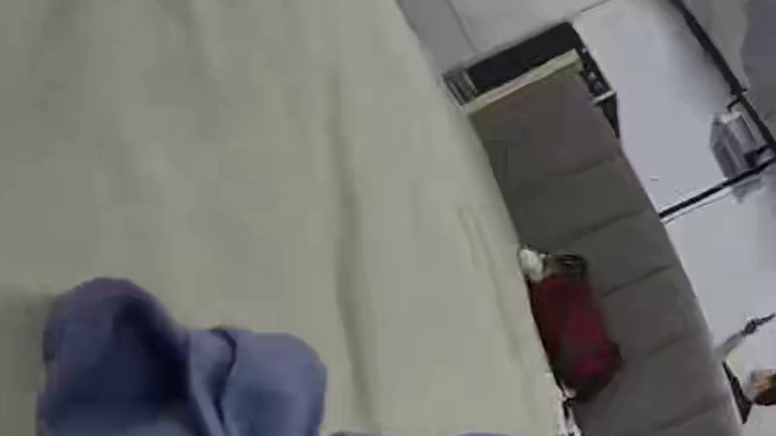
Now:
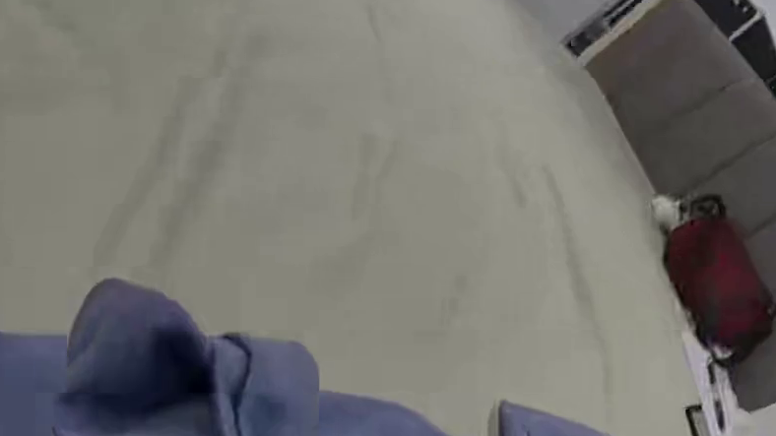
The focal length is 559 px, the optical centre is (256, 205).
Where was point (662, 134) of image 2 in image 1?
[532, 191]
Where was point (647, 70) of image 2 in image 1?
[533, 133]
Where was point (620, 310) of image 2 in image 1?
[523, 349]
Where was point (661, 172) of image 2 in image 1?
[528, 227]
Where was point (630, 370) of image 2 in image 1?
[533, 402]
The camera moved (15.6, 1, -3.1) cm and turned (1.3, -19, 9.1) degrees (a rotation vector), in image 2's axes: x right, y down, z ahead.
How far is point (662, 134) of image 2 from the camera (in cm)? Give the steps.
Same point in image 1: (532, 191)
Lens distortion: too large to triangulate
Estimated depth ≈ 102.8 cm
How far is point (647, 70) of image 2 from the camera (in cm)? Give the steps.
Same point in image 1: (533, 133)
Lens distortion: too large to triangulate
Estimated depth ≈ 109.9 cm
